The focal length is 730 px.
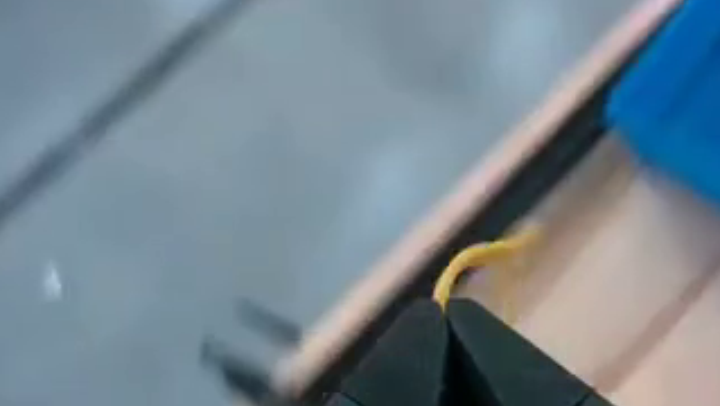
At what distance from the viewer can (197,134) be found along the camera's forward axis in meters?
1.72

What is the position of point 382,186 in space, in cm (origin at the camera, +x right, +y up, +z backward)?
(4.7, 3.4, -149.1)

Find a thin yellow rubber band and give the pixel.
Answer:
(479, 258)

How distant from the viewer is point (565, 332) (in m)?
0.37

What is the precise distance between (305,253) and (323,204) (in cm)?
11.5

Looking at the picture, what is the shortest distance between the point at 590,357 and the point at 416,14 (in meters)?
1.42

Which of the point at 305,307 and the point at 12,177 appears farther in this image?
the point at 12,177

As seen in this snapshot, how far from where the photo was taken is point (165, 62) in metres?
1.87

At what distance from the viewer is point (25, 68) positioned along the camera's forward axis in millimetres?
2022

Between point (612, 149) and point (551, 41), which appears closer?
point (612, 149)

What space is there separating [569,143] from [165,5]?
175.5 cm

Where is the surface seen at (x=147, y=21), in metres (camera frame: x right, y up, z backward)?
(-0.563, 0.483, -1.964)

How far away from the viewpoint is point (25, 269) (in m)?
1.67

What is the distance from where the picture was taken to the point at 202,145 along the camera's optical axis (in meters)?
1.70

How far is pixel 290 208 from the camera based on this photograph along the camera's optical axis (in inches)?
60.46

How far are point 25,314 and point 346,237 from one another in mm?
740

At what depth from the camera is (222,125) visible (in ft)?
5.60

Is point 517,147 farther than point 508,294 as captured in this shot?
Yes
